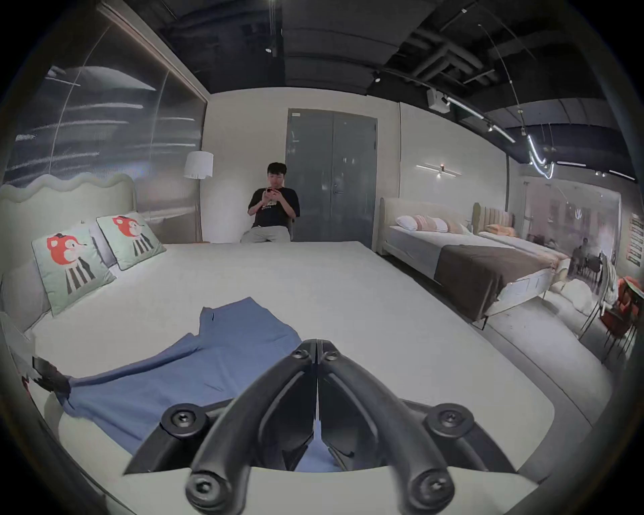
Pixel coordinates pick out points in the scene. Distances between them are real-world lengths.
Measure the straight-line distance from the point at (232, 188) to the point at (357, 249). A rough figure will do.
~229 centimeters
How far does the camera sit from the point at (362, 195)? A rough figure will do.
~291 centimeters
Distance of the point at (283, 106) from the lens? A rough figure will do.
~232 centimeters
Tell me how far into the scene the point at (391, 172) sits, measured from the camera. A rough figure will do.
~284 centimeters
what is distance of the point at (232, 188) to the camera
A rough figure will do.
~256 centimeters
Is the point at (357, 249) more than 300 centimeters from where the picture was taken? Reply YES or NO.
NO
